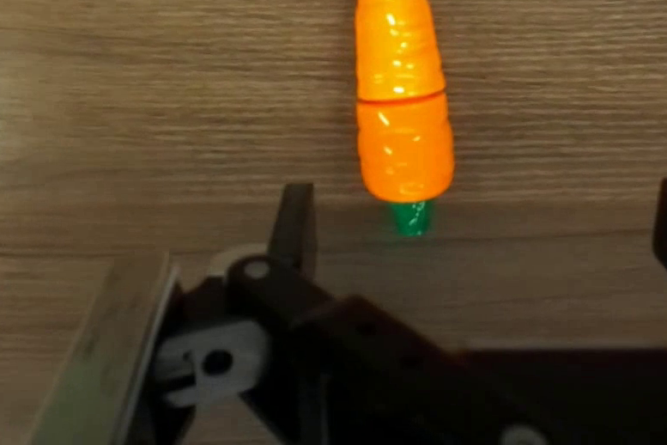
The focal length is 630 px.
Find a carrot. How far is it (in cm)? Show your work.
Location: (403, 141)
Edges: (357, 82), (444, 76)
Span in the image = √((444 - 357)² + (82 - 76)²) = 87 px
Real span ≈ 3.0 cm
Depth = focal length · real span / span in the image = 630 · 3.0 / 87 = 21.7 cm
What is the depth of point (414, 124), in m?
0.217
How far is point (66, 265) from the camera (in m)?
0.270
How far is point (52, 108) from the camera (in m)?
0.250
